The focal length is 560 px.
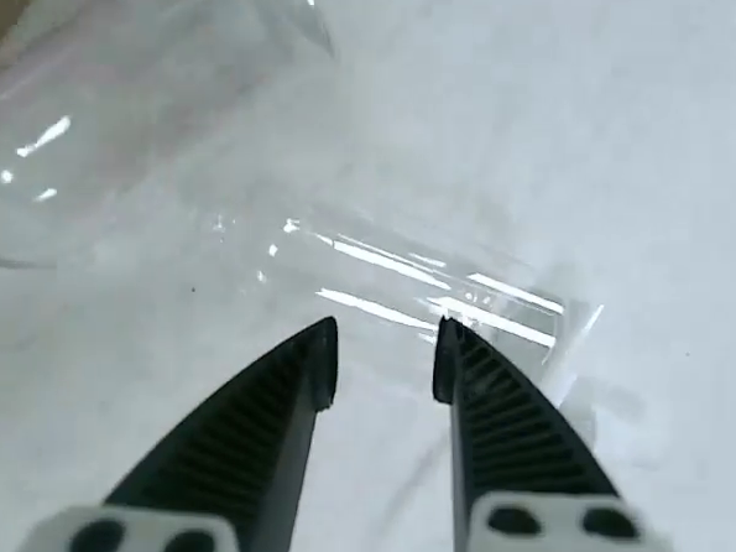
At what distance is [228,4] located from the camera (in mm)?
169

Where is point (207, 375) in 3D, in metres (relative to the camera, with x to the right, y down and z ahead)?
(-0.055, 0.034, 0.191)

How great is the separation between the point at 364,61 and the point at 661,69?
4.43 inches

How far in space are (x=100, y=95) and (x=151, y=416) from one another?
10.3cm

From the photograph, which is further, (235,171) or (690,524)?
(690,524)

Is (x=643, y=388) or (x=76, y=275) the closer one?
(x=76, y=275)

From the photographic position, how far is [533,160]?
0.661 ft

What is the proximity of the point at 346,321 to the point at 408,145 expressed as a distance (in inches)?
2.55

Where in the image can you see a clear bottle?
(436, 288)

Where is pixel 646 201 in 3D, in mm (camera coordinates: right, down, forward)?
(108, -29, 214)

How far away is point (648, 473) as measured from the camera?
0.242 meters

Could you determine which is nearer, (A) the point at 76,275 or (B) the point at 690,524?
(A) the point at 76,275

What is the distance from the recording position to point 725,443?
24.8cm

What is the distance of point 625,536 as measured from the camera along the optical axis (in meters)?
0.075

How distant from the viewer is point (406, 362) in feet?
0.678

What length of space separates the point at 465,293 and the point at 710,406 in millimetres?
130

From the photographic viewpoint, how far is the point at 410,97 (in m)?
0.187

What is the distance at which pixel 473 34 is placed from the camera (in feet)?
0.616
